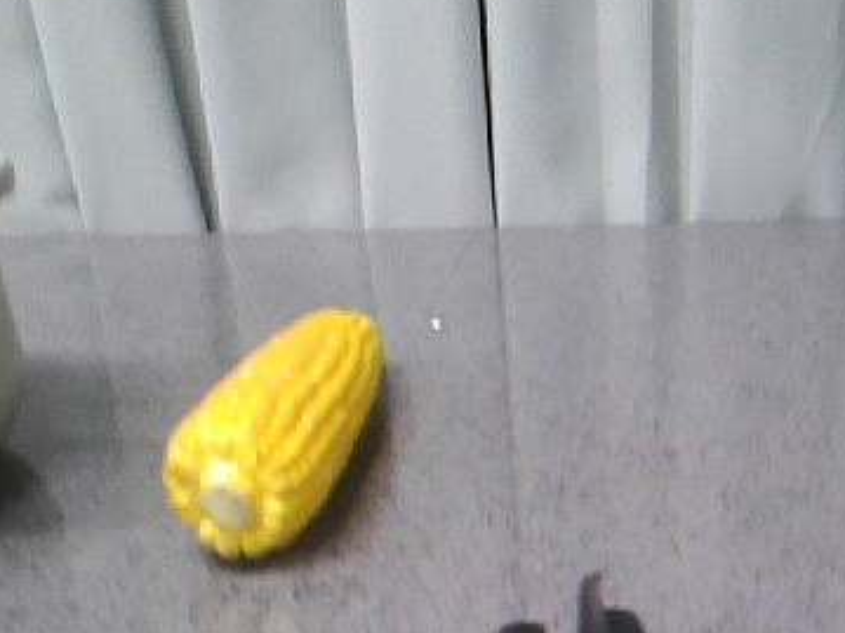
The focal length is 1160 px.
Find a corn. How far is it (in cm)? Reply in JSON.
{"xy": [257, 457], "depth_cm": 36.5}
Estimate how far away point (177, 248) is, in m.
0.771
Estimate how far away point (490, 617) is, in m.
0.346
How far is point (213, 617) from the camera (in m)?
0.353
